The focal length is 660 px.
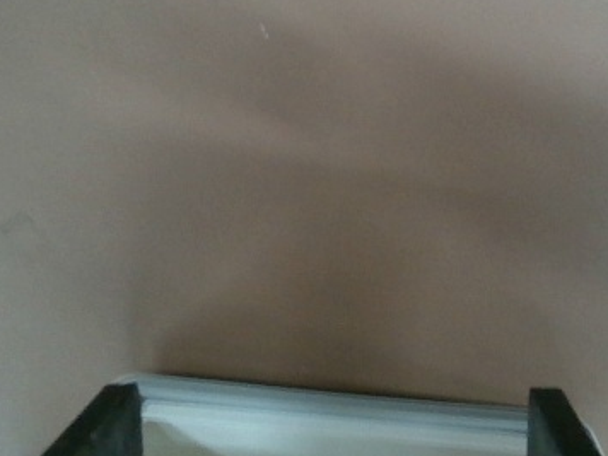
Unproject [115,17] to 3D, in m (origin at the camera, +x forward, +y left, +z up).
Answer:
(0.307, 0.086, 0.097)

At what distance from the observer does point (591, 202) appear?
1.070 ft

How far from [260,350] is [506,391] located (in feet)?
0.49

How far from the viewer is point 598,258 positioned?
1.124 feet

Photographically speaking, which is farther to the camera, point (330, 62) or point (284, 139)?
point (284, 139)

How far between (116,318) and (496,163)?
9.04 inches

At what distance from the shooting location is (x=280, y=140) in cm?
32.9

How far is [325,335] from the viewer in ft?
1.27

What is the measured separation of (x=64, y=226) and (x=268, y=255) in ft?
0.36

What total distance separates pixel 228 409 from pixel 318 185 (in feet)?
0.47

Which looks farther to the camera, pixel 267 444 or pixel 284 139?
pixel 267 444

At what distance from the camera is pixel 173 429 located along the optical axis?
39.6 centimetres

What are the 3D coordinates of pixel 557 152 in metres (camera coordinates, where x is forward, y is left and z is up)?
(0.315, -0.125, 0.037)

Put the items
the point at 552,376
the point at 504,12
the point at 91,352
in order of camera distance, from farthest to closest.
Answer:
the point at 91,352, the point at 552,376, the point at 504,12

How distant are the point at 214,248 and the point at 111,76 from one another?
0.10 meters

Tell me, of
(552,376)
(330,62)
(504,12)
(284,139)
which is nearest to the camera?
(504,12)

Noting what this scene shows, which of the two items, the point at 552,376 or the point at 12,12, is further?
the point at 552,376

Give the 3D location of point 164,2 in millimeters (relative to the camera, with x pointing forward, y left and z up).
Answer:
(301, 63, 102)

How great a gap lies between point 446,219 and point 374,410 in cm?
12.5

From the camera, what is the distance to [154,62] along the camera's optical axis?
12.42 inches

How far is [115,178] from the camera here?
0.35 metres

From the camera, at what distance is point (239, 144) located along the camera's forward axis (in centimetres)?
33.2

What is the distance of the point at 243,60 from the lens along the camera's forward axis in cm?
31.0
